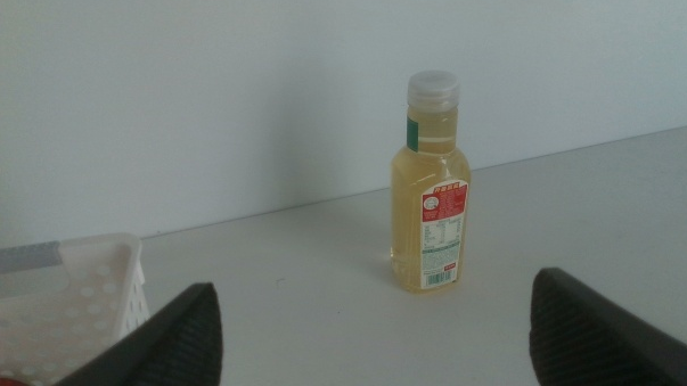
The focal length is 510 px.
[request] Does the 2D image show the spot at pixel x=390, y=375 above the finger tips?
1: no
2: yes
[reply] 1: no
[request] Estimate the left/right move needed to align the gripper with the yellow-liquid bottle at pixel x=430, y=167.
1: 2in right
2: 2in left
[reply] 1: 2in right
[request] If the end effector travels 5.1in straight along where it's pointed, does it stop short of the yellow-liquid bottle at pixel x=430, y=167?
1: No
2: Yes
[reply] 2: Yes
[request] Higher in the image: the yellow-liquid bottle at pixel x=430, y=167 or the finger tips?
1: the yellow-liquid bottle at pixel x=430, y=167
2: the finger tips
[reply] 1: the yellow-liquid bottle at pixel x=430, y=167
